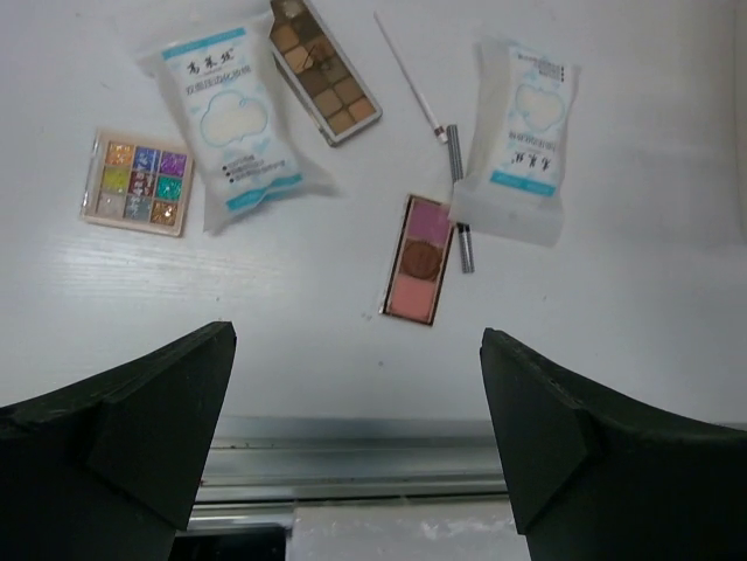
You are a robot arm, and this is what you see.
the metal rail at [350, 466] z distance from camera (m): 0.37
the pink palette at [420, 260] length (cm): 10
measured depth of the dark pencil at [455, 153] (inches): 16
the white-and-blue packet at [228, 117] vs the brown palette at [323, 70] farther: brown palette
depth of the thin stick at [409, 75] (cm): 40
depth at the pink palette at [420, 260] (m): 0.39
